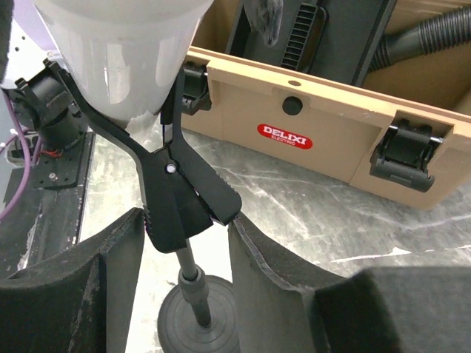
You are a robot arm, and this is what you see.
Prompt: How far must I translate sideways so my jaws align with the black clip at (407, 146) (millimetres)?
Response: Seen from the wrist camera, the black clip at (407, 146) is offset from the fingertips by 220 millimetres to the right.

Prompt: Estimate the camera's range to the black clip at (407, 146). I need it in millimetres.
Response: Measured from the camera, the black clip at (407, 146) is 325 millimetres away.

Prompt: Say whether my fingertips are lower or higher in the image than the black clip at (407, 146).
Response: The fingertips are lower in the image.

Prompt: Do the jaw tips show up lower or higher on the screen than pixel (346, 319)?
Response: In the shot, the jaw tips appear higher than pixel (346, 319).

